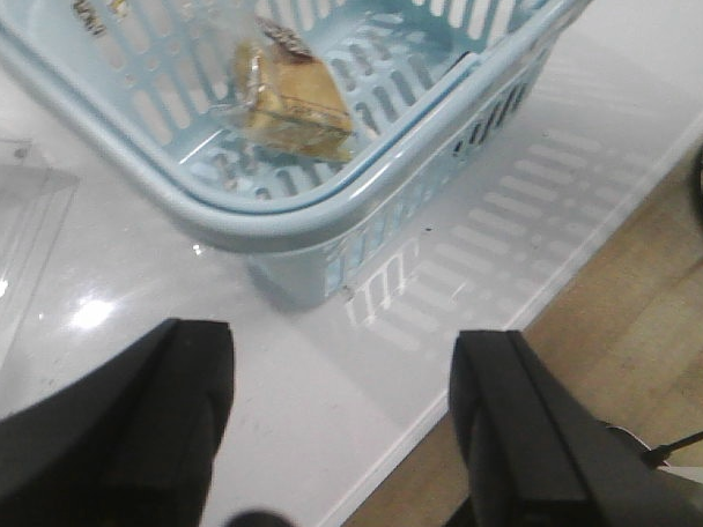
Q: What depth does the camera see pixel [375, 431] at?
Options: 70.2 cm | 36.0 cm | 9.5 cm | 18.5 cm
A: 36.0 cm
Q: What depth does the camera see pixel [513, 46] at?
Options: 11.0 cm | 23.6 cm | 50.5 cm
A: 23.6 cm
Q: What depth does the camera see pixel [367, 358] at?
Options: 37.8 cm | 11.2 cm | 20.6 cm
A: 37.8 cm
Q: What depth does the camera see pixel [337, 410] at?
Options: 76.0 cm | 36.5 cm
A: 36.5 cm
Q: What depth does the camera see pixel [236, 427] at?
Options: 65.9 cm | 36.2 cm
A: 36.2 cm
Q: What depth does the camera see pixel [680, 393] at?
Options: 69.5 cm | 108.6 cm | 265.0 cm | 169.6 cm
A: 108.6 cm
